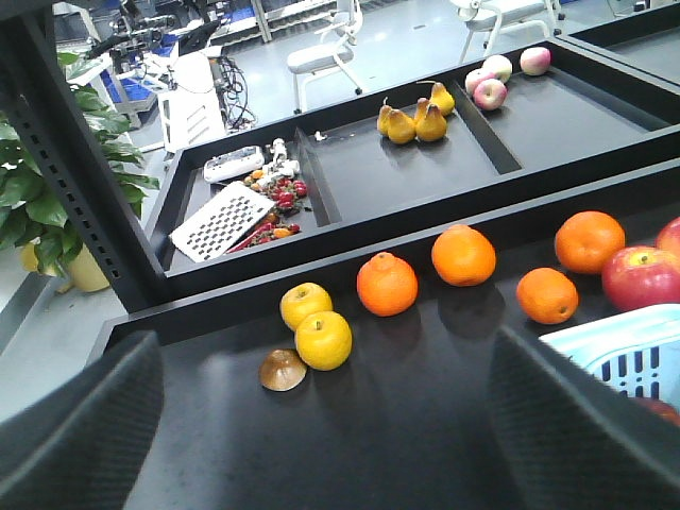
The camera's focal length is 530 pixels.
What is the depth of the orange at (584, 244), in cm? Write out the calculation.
Real size ≈ 9.2 cm
Edge pixels: (564, 266), (611, 217)
Size in pixels = √((611 − 564)² + (266 − 217)²) = 68 px
Distance from the camera = focal length × real size / size in pixels = 530 × 9.2 / 68 = 71.7 cm
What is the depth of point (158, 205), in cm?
124.4
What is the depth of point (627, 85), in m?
1.192
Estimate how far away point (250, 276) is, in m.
0.969
